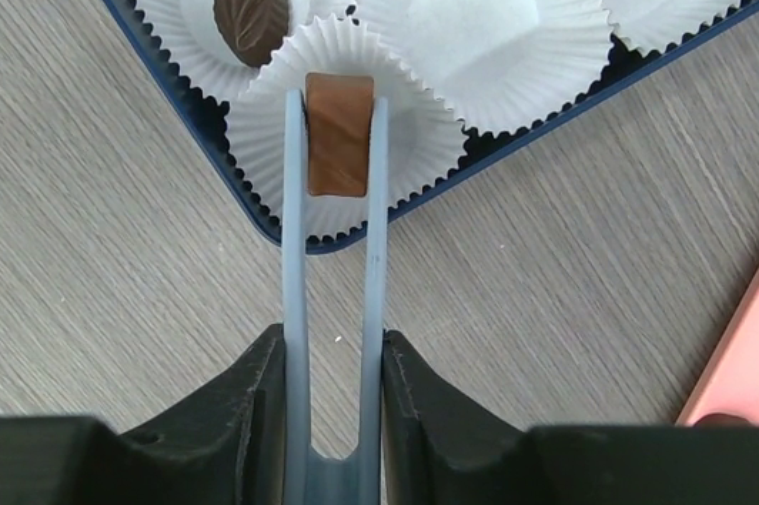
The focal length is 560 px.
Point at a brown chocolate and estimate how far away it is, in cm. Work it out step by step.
Position in the image: (341, 130)
Opposite edges: (340, 76), (340, 196)
Size in the image = 196 - 76 = 120 px
Physical size ≈ 3.1 cm
Distance from the camera = focal length · physical size / size in the image = 560 · 3.1 / 120 = 14.5 cm
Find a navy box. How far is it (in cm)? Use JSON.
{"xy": [176, 93], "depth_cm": 16.5}
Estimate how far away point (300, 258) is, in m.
0.133
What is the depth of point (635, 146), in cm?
21.1
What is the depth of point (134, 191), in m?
0.225
